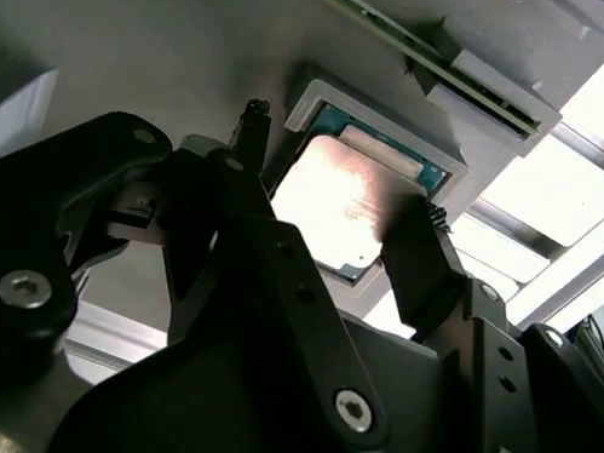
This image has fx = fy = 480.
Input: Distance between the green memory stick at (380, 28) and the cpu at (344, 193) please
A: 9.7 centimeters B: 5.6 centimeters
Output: B
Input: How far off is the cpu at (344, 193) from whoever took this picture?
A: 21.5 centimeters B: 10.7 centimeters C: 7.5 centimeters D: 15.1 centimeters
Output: D
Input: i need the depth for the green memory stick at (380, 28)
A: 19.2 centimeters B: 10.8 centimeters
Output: B
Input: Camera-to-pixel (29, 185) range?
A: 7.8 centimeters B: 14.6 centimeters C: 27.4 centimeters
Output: A
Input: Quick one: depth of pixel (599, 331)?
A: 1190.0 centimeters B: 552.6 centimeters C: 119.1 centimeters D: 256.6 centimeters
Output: C
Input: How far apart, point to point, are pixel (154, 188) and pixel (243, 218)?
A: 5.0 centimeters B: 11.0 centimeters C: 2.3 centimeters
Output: C
